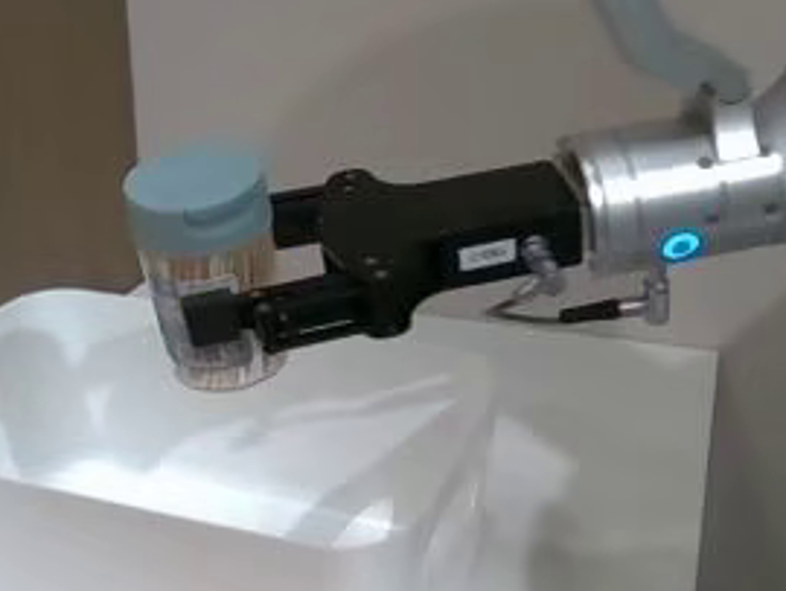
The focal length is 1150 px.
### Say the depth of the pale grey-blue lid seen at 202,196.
Roughly 0.400 m from the viewpoint.

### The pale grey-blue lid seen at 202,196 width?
Something like 0.050 m.

